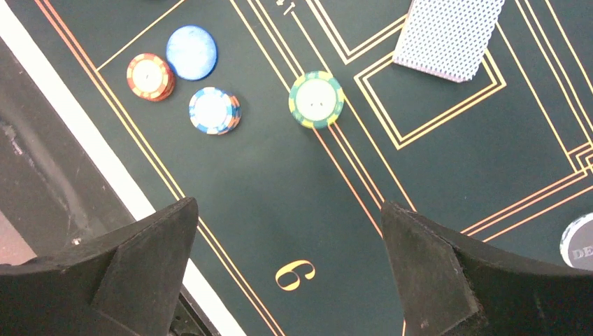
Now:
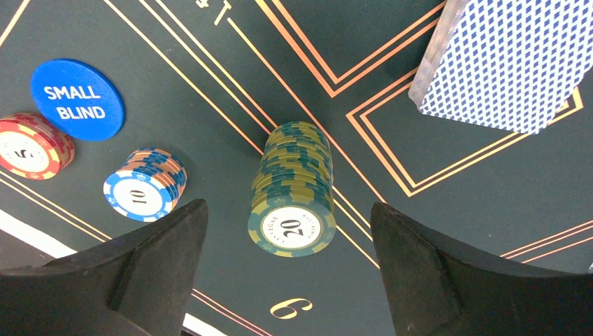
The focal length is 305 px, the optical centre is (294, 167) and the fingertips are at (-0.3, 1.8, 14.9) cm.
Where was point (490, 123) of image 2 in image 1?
[440, 68]
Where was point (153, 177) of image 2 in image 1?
[226, 95]
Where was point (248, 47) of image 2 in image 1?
[300, 30]
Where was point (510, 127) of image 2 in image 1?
[454, 73]
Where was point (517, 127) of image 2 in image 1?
[458, 72]
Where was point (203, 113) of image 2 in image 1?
[264, 68]
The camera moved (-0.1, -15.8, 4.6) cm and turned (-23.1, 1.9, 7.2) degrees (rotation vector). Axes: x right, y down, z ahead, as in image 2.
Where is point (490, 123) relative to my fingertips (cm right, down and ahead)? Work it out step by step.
Same point in image 1: (440, 68)
Lens distortion: small
Without the rotation = (440, 68) rotated by (23.1, -1.9, -7.2) degrees = (440, -119)
Parallax in y = -119 − 123 = -242 px
Pixels from centre = -119 − 167 = -286 px
Depth = (focal length × move down − pixels from centre × move ahead) ÷ parallax = (305 × (-15.8) − (-286) × 4.6) ÷ (-242) = (-4819 − (-1315.6)) ÷ (-242) = -3503.4 ÷ (-242) = 14.5 cm
Right of the camera ≈ 9.5 cm
Down from the camera ≈ -2.1 cm
Offset = (right, down, depth) − fingertips = (9.5, -2.1, 14.5) − (-0.3, 1.8, 14.9) = (9.8, -3.9, -0.4) cm
Would the fingertips close on that exact spot? no
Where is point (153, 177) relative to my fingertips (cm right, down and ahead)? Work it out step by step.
Same point in image 1: (226, 95)
Lens distortion: small
Without the rotation = (226, 95) rotated by (23.1, -1.9, -7.2) degrees = (181, -46)
Parallax in y = -46 − 177 = -223 px
Pixels from centre = -46 − 167 = -213 px
Depth = (focal length × move down − pixels from centre × move ahead) ÷ parallax = (305 × (-15.8) − (-213) × 4.6) ÷ (-223) = (-4819 − (-979.8)) ÷ (-223) = -3839.2 ÷ (-223) = 17.2 cm
Right of the camera = (x − centre x) × depth ÷ focal length = (153 − 294) × 17.2 ÷ 305 = -8.0 cm
Down from the camera = (y − centre y) × depth ÷ focal length = (177 − 167) × 17.2 ÷ 305 = 0.6 cm
Offset = (right, down, depth) − fingertips = (-8.0, 0.6, 17.2) − (-0.3, 1.8, 14.9) = (-7.7, -1.2, 2.3) cm
Would the fingertips close on that exact spot? no
